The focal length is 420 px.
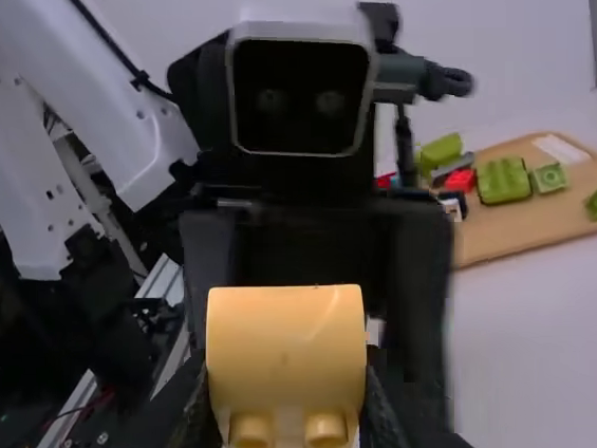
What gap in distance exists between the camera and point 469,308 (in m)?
0.410

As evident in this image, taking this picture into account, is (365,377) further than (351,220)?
No

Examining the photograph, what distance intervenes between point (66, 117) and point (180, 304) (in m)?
0.331

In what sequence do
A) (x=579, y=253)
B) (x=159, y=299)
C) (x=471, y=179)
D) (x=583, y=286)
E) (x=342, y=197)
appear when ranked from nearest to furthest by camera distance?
(x=342, y=197), (x=583, y=286), (x=579, y=253), (x=159, y=299), (x=471, y=179)

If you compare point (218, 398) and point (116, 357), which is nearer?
point (218, 398)

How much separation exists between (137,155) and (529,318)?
0.352 metres

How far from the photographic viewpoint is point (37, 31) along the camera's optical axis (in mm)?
223

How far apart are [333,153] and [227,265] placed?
2.01 inches

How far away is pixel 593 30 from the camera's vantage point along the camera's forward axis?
70.8cm

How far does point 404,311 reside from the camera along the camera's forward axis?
0.137 meters

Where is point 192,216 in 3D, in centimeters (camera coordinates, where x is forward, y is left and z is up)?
(14.3, 3.7, 0.3)

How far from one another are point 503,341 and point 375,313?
0.822 ft

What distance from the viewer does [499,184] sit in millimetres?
529

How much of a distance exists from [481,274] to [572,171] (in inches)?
8.54

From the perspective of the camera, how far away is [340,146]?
138 millimetres

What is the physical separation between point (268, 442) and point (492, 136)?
2.471ft

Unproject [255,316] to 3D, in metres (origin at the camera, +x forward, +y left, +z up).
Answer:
(0.084, 0.009, -0.019)

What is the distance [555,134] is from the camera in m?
0.636

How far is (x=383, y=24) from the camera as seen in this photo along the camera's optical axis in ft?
0.425

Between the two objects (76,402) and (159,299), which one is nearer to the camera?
(76,402)

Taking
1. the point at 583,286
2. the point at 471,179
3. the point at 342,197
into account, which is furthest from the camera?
the point at 471,179

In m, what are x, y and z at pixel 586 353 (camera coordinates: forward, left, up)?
(0.327, -0.224, -0.101)

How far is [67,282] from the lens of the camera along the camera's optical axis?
0.341 m
